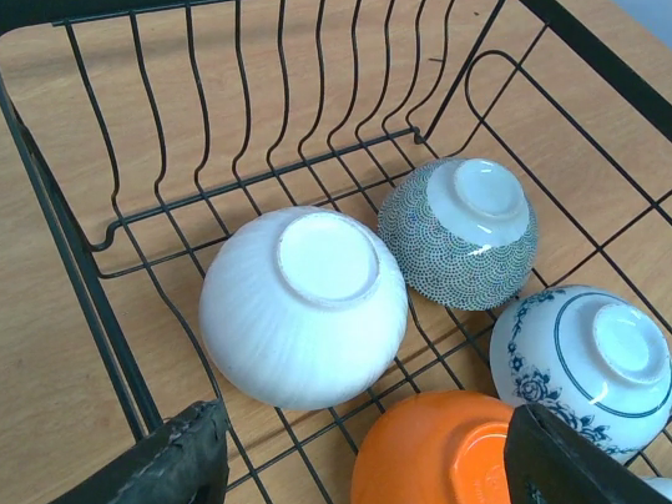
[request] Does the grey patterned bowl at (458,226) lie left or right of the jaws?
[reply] Right, no doubt.
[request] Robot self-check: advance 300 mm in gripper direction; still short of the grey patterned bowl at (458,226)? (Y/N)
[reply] N.
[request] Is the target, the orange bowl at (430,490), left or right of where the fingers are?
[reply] Should be right.
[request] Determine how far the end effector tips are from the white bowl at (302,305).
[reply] About 142 mm straight-line.
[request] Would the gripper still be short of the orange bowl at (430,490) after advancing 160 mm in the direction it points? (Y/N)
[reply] N.
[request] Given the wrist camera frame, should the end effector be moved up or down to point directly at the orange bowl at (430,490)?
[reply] That's a move down.
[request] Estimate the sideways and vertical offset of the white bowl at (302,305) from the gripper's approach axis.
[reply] To center the white bowl at (302,305) on the tool axis, the gripper moves 32 mm left and 50 mm down.
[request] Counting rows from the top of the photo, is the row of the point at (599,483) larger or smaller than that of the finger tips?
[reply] The row number is larger for the point at (599,483).
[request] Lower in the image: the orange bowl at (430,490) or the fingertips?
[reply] In the image, the orange bowl at (430,490) appears lower than the fingertips.
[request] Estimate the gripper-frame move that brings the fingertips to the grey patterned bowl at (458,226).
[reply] Go 54 mm right, 42 mm down and 207 mm forward.
